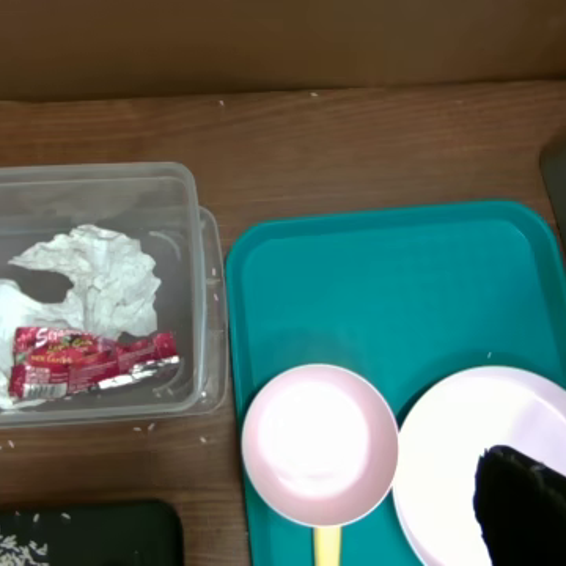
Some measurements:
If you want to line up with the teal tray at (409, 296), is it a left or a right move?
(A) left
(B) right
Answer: B
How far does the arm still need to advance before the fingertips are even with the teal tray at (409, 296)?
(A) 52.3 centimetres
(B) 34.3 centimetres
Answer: B
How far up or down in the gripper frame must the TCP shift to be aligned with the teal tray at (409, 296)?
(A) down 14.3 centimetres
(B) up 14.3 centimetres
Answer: A
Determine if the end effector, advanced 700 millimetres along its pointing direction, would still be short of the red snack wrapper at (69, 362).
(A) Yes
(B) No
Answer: B
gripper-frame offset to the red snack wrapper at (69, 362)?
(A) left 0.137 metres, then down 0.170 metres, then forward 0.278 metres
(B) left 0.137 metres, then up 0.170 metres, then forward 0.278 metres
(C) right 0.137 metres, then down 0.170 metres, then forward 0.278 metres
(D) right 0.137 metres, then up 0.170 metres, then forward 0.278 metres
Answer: A
